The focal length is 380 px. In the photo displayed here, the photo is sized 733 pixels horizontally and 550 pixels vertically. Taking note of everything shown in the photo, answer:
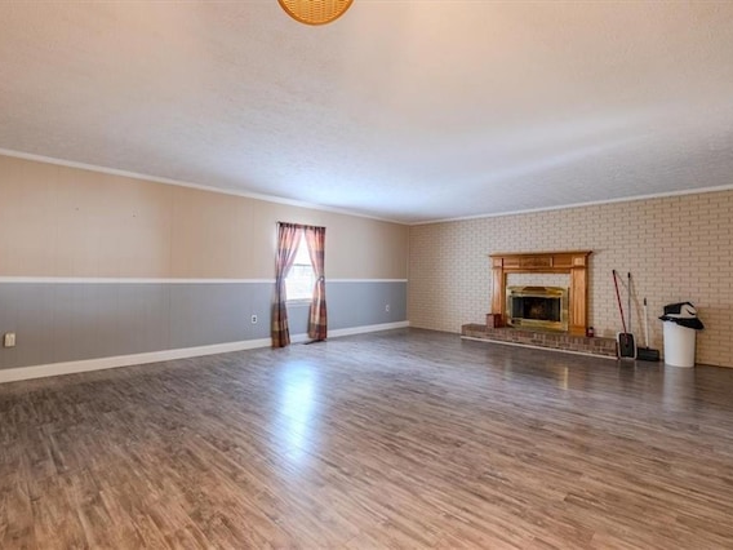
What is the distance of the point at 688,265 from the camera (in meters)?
5.46

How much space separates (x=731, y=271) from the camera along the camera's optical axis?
5121 mm

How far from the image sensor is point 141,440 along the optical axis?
2.81 m

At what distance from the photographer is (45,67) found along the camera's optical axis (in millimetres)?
2545

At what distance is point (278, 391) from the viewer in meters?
3.98

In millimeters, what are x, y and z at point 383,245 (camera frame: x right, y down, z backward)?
(408, -659, -8632)

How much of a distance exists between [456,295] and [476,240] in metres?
1.26

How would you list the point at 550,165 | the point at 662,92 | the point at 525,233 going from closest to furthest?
the point at 662,92 < the point at 550,165 < the point at 525,233

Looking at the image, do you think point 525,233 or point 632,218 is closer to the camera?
point 632,218

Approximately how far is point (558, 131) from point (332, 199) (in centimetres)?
399

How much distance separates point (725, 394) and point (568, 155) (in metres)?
3.02

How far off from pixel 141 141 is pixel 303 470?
3.54 metres

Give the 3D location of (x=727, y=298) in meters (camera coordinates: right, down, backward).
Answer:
(5.07, 0.34, -5.16)

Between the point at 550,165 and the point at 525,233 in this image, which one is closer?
the point at 550,165

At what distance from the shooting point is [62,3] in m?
1.95

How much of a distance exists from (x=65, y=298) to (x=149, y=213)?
144 cm

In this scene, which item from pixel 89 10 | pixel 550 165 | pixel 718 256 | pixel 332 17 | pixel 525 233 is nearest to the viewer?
pixel 332 17

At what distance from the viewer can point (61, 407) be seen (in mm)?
3515

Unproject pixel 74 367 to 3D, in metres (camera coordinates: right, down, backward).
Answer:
(-3.55, 1.12, -4.72)

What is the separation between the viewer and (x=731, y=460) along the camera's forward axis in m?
2.45

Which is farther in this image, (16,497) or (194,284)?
(194,284)

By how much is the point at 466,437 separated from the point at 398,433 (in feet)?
1.71

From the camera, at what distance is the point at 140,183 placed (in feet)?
17.2
